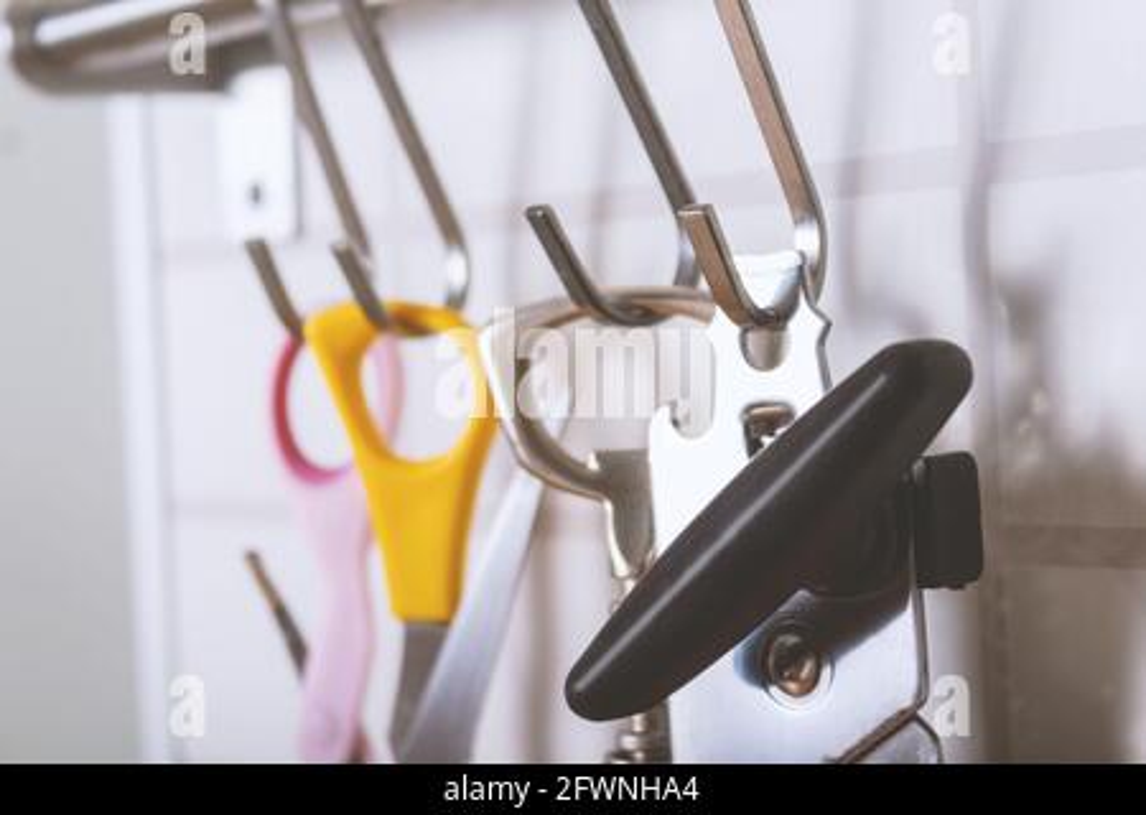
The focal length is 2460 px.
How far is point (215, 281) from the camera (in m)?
0.798
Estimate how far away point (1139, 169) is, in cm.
56.3
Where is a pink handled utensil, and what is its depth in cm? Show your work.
Pixel: (334, 569)
Endpoints: (294, 340), (334, 762)
Size in pixels = √((334 − 294)² + (762 − 340)²) = 424 px
Actual size ≈ 12.1 cm
Depth = focal length × actual size ÷ size in pixels = 2460 × 12.1 ÷ 424 = 70.2 cm
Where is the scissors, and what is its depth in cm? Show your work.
Pixel: (408, 485)
Endpoints: (388, 306), (398, 750)
Size in pixels = √((398 − 388)² + (750 − 306)²) = 444 px
Actual size ≈ 12.0 cm
Depth = focal length × actual size ÷ size in pixels = 2460 × 12.0 ÷ 444 = 66.5 cm
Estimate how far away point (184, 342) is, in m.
0.808
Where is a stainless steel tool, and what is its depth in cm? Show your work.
Pixel: (589, 472)
Endpoints: (553, 304), (650, 762)
Size in pixels = √((650 − 553)² + (762 − 304)²) = 468 px
Actual size ≈ 11.4 cm
Depth = focal length × actual size ÷ size in pixels = 2460 × 11.4 ÷ 468 = 59.9 cm
